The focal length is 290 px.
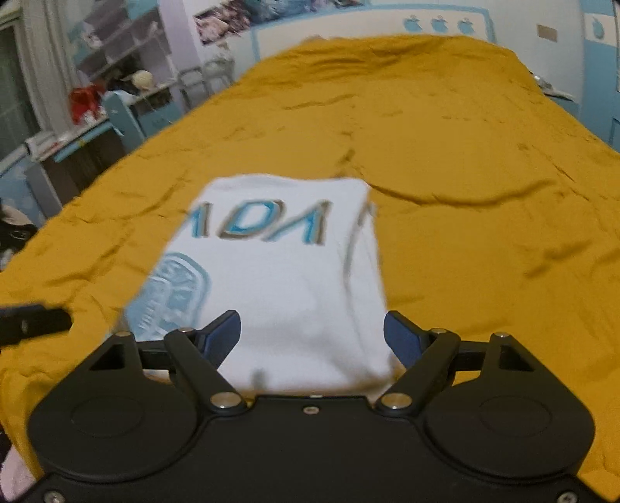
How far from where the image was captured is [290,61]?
1.29 metres

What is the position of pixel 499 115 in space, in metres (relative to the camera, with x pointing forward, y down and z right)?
(0.540, -0.334, 0.474)

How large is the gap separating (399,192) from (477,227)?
122 millimetres

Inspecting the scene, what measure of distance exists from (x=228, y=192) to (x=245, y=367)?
0.27 m

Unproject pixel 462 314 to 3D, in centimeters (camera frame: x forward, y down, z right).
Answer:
(19.2, 5.0, 11.7)

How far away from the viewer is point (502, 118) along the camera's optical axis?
0.52 m

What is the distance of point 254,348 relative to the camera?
0.562 ft

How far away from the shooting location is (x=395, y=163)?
421 mm

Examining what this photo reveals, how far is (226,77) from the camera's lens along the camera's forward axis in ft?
5.36

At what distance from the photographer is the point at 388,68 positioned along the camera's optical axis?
1.17 metres

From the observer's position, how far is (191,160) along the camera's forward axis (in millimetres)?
616

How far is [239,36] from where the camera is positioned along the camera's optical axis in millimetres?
1552

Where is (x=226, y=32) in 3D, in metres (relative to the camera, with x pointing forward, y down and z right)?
(1.539, -1.535, -0.582)

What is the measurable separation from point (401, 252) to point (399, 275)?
0.03 m

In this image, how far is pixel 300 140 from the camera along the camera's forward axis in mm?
572

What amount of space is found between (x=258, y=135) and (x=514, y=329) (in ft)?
2.22

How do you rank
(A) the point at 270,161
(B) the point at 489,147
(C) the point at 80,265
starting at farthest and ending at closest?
(A) the point at 270,161 → (B) the point at 489,147 → (C) the point at 80,265

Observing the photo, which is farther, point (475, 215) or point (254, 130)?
point (254, 130)

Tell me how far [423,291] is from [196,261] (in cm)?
20.7

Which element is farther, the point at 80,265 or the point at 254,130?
the point at 254,130

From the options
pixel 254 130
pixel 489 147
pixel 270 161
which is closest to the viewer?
pixel 489 147

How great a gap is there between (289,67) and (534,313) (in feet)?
4.93
